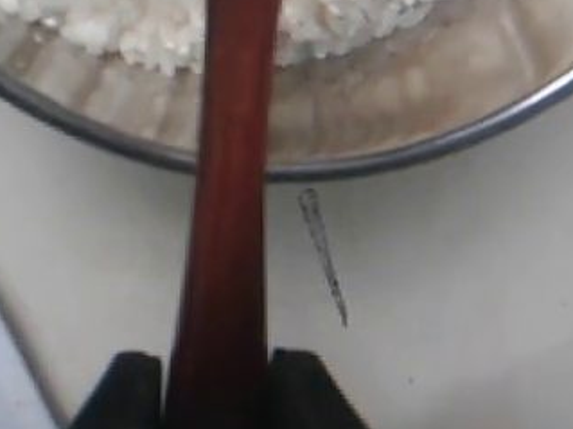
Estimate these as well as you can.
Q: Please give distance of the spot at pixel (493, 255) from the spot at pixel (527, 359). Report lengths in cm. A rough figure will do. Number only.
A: 4
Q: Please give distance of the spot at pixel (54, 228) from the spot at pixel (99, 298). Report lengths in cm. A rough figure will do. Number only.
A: 2
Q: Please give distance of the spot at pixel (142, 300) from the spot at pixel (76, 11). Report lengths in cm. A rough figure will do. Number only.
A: 9
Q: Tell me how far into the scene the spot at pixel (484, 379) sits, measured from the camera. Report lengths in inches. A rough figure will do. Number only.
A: 10
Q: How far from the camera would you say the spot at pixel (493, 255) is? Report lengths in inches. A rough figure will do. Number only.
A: 9
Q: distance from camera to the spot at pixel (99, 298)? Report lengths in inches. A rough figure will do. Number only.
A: 8
